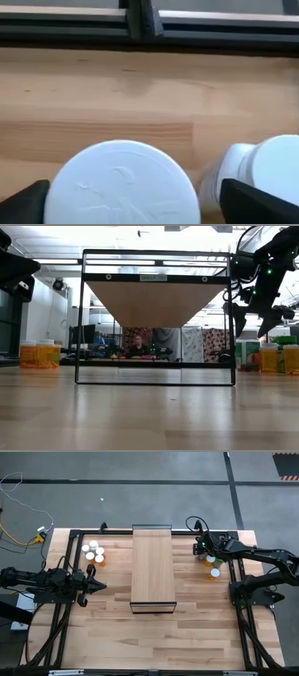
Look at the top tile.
Lateral shift needed to align the end effector with the black frame rail at 144,17? Give it in millimetres. Return JSON. Positive means right.
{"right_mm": 13}
Quick check: fingertips to the black frame rail at 144,17, along the approach axis, how far? Give it in millimetres. Return JSON.
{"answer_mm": 144}
In the wrist camera, up or down from the end effector centerline, how far is the black frame rail at 144,17? Give it in millimetres. Return JSON. Use signs: + is down.
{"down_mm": -64}
